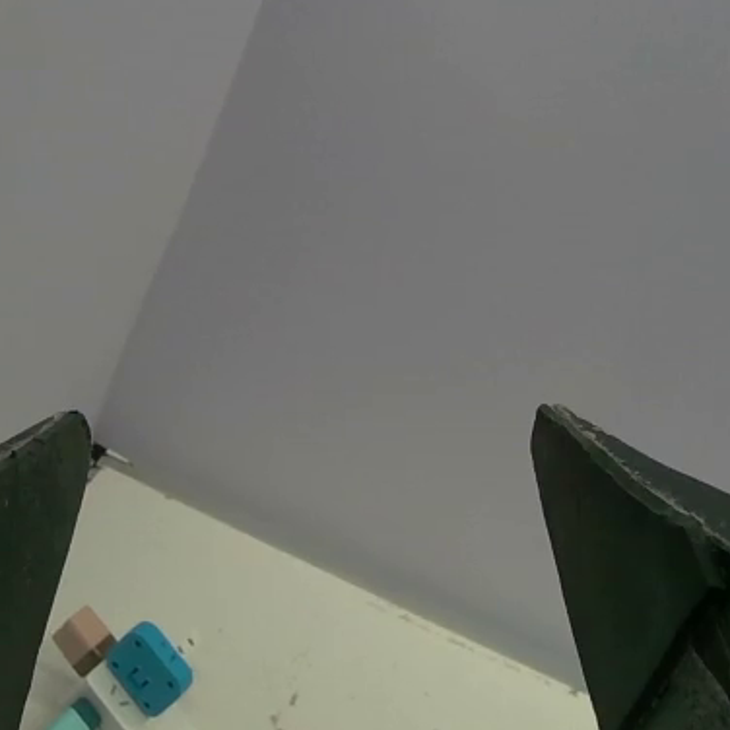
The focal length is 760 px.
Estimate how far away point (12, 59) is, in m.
0.47
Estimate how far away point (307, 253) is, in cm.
87.6
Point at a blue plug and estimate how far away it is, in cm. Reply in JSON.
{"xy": [154, 674], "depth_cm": 58.7}
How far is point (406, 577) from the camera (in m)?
0.98
